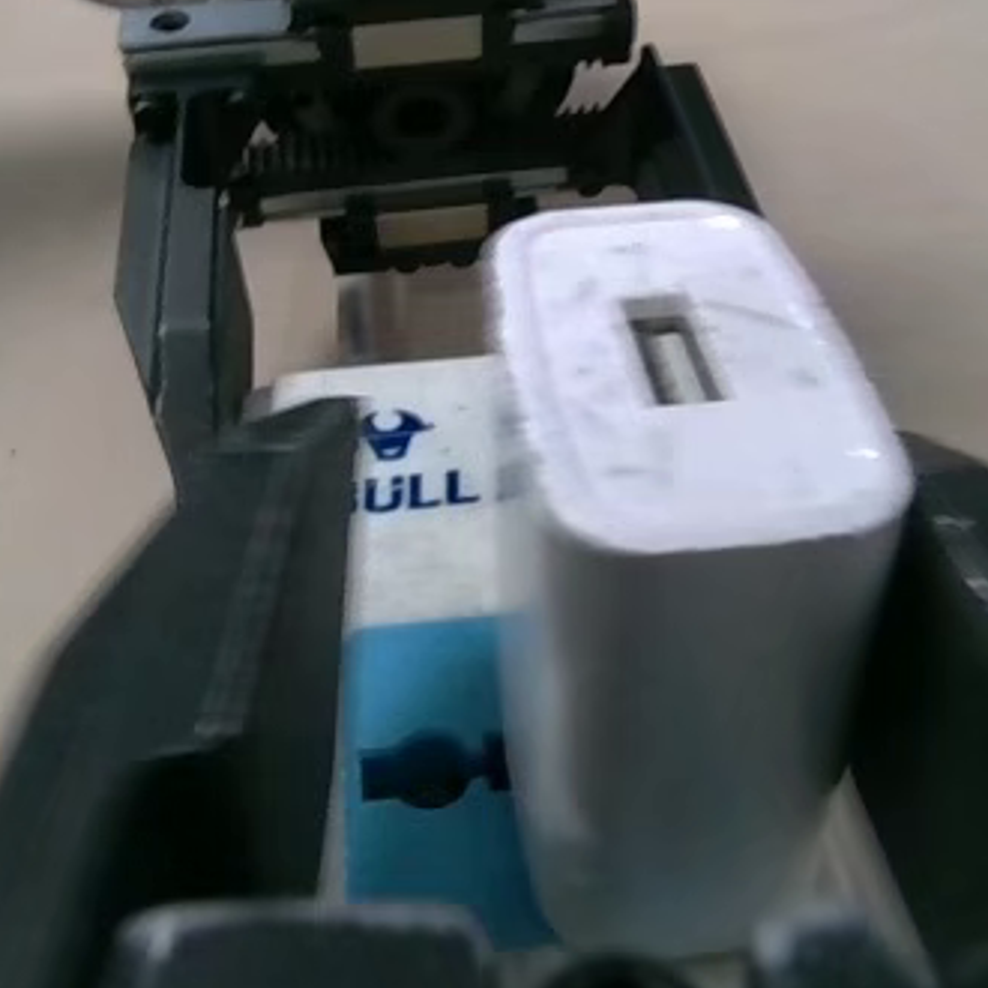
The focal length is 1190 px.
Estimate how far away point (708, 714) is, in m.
0.078
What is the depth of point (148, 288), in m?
0.153
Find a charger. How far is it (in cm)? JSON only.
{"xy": [693, 543], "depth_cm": 7.0}
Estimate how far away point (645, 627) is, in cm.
7.3
